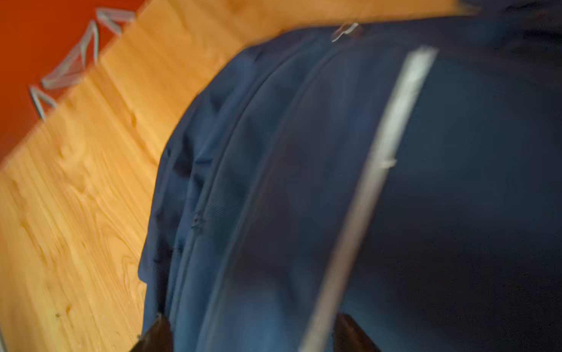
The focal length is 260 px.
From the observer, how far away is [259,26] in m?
0.273

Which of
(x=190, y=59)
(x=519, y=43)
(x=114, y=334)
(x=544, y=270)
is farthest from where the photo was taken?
(x=190, y=59)

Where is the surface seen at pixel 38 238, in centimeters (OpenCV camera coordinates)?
(-28.4, 6.8, 26.8)

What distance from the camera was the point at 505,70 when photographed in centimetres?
14.5

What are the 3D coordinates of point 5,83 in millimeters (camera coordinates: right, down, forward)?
(-354, -112, 294)

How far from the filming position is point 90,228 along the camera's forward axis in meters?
0.258

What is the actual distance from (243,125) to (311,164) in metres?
0.046

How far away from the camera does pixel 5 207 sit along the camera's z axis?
288mm

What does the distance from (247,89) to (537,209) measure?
0.524ft

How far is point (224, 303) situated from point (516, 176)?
0.159 m

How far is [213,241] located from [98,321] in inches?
7.71

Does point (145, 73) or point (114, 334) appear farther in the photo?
point (145, 73)

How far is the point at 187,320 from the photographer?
140 mm

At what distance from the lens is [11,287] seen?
26.0 cm

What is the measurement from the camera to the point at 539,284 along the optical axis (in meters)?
0.130

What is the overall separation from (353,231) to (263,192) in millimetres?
51

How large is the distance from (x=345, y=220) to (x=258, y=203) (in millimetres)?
47

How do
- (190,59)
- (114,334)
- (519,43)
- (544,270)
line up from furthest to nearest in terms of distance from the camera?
1. (190,59)
2. (114,334)
3. (519,43)
4. (544,270)

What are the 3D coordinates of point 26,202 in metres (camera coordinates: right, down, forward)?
(-0.316, 0.030, 0.283)

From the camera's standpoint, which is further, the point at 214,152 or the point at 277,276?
the point at 214,152

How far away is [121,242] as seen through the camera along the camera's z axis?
0.248 m

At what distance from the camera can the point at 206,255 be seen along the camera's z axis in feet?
0.468

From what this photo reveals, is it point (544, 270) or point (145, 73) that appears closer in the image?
point (544, 270)
